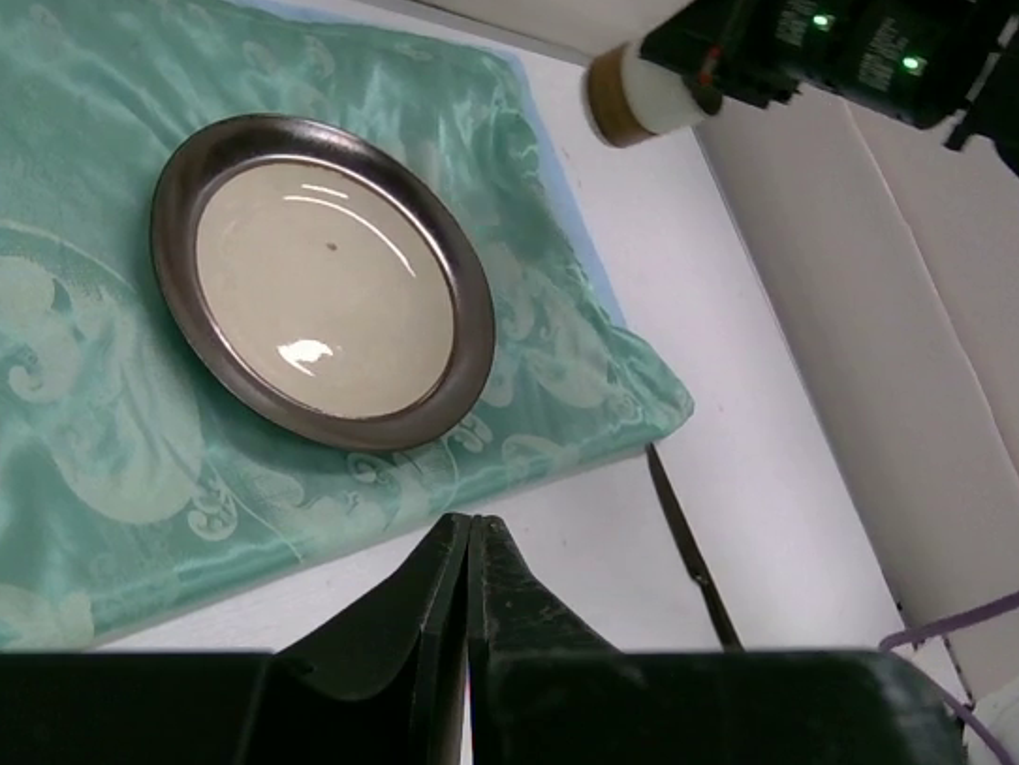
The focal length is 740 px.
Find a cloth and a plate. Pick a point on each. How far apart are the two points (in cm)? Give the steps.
Cloth: at (83, 487), depth ≈ 33.5 cm
Plate: at (322, 281), depth ≈ 45.2 cm
Offset across the image ≈ 14.6 cm
Depth offset = 45.2 - 33.5 = 11.7 cm
Distance = √(offset across the image² + depth offset²) = √(14.6² + 11.7²) = 18.7 cm
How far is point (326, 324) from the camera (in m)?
0.444
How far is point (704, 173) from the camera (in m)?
0.852
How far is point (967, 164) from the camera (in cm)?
73.0
